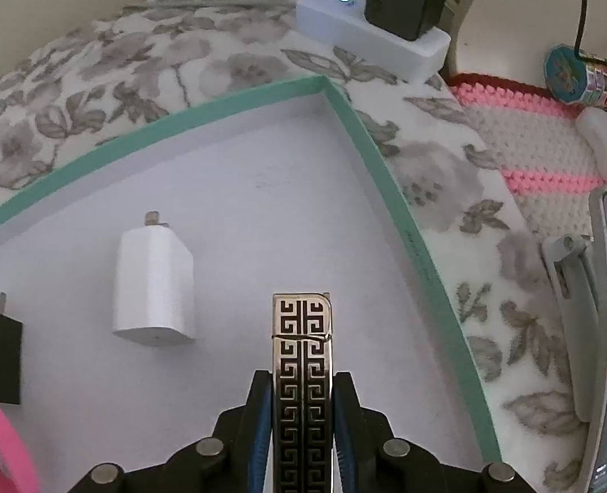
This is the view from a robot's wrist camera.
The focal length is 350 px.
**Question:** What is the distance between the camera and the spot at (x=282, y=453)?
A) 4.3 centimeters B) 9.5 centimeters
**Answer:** B) 9.5 centimeters

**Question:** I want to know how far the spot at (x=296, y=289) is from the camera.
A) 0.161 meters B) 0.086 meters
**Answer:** A) 0.161 meters

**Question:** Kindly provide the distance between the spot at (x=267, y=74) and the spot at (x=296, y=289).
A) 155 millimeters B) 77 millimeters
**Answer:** A) 155 millimeters

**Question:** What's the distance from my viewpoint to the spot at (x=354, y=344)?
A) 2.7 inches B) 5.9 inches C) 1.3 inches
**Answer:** B) 5.9 inches

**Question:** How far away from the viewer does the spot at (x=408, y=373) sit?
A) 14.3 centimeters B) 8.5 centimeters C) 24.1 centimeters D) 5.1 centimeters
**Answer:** A) 14.3 centimeters

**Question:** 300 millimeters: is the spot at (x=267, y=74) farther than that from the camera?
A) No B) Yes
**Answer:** A) No

